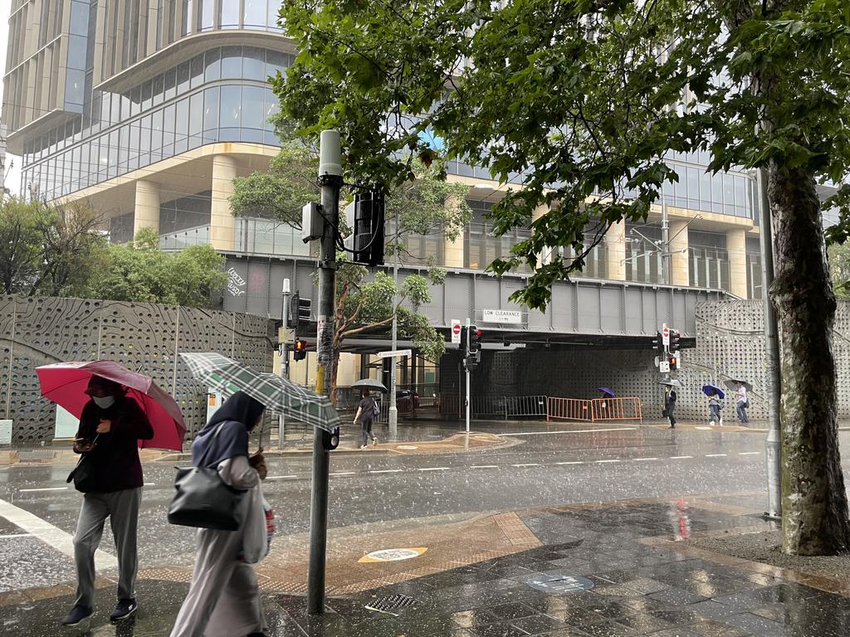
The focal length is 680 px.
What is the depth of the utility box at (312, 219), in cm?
537.5
